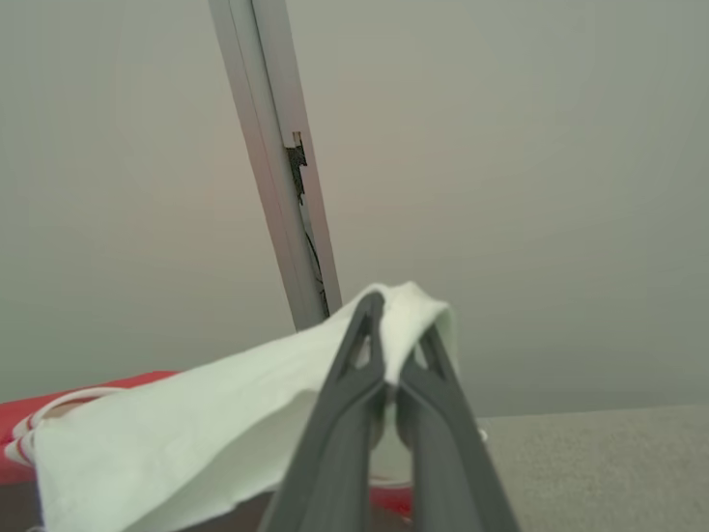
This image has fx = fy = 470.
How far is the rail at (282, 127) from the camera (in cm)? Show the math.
Real size ≈ 6.7 cm
Edge pixels: (245, 135), (308, 122)
Size in pixels = sqrt((308 - 245)^2 + (135 - 122)^2) = 64 px
Depth = focal length * real size / size in pixels = 470 * 6.7 / 64 = 49.2 cm
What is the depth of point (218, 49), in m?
0.44
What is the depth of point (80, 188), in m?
0.51
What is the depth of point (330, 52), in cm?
43.3
